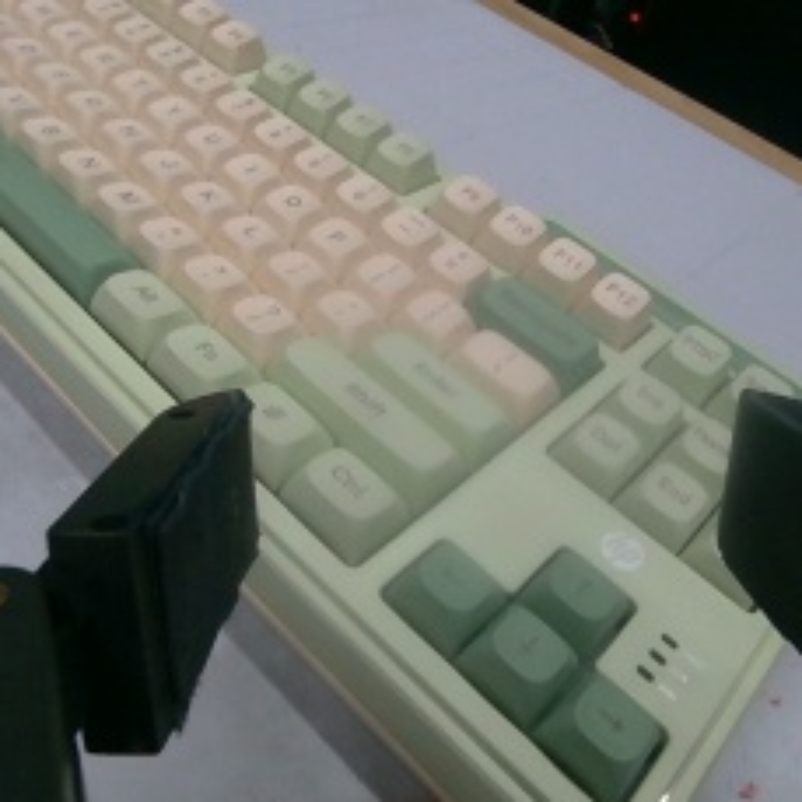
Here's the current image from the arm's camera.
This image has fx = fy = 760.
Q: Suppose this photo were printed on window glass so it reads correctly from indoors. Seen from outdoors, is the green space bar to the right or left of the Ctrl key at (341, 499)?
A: Right.
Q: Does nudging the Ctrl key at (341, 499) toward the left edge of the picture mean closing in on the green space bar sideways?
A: Yes.
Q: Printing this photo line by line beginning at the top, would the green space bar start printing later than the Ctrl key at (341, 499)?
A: No.
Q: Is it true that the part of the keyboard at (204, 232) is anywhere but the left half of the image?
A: No.
